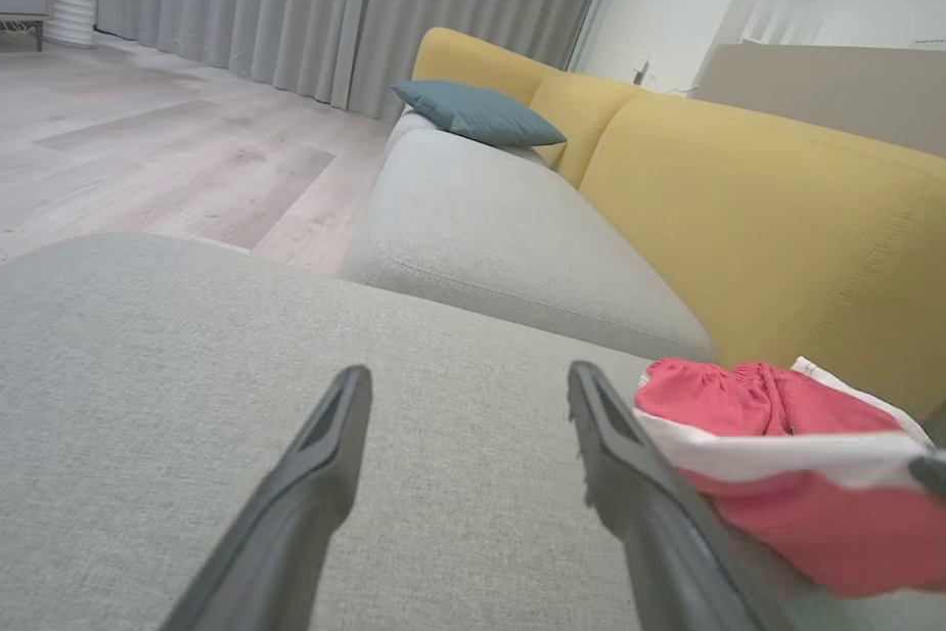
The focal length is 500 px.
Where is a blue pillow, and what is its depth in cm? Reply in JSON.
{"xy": [478, 113], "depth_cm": 163.2}
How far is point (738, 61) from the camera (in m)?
1.522
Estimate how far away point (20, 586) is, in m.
0.172
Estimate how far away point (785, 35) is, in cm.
161.8
